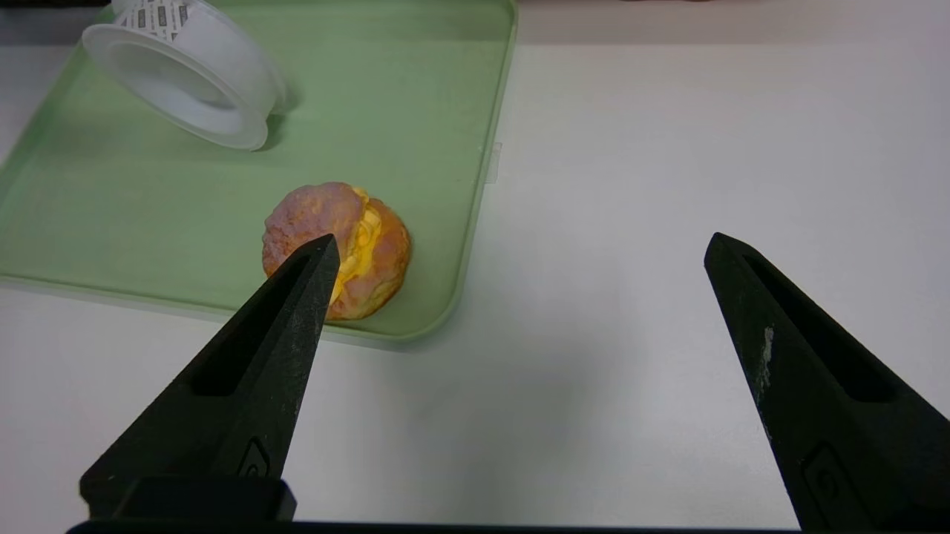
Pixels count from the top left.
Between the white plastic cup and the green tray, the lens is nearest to the white plastic cup.
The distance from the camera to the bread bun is 25 cm.
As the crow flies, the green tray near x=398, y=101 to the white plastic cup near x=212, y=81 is 11 cm.
